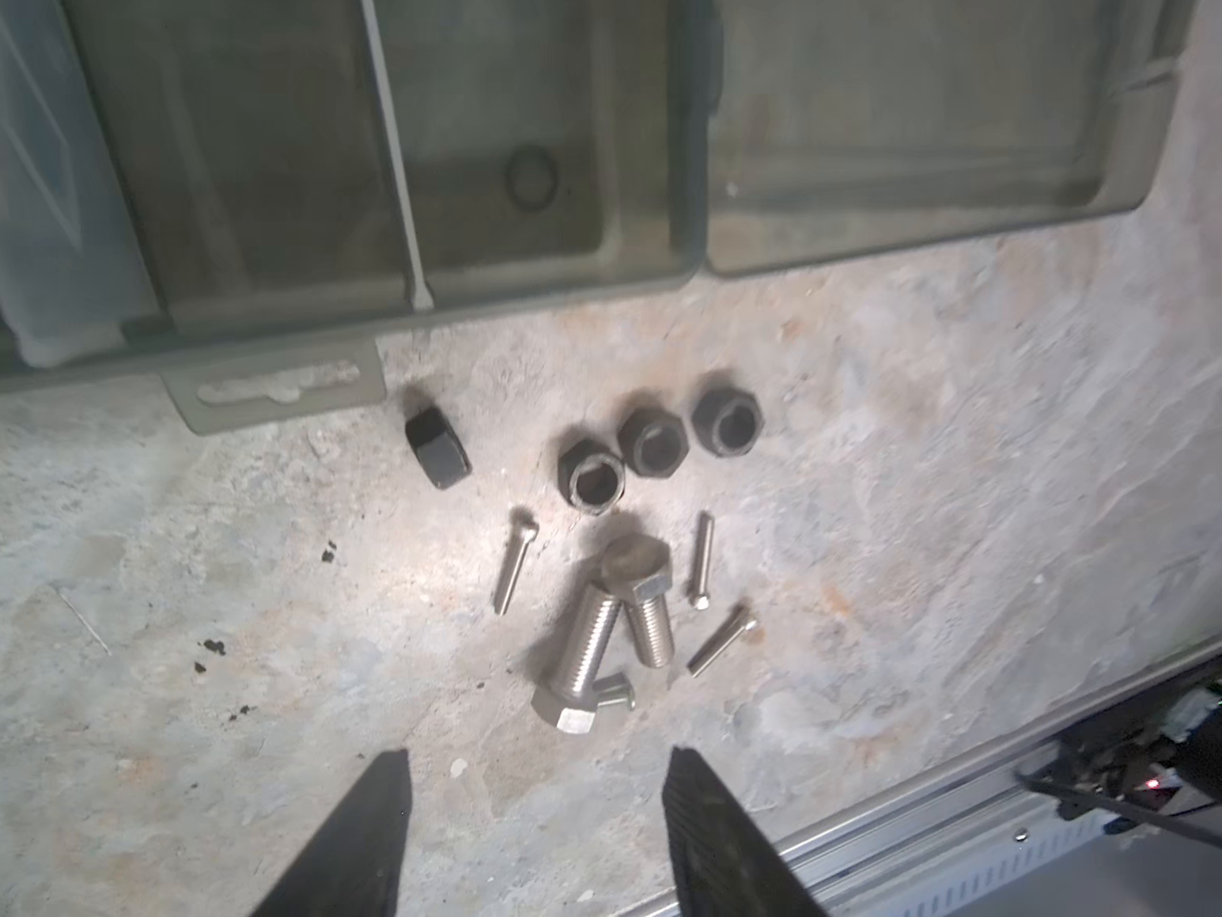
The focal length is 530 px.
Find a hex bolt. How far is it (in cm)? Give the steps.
Location: (741, 622)
Endpoints: (688, 667), (751, 612)
Size in pixels = sqrt((751 - 688)^2 + (667 - 612)^2) = 84 px
True size ≈ 3.5 cm
Depth = focal length * true size / size in pixels = 530 * 3.5 / 84 = 22.1 cm
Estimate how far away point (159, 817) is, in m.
0.185
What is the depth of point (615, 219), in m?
0.164
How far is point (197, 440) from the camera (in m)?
0.152
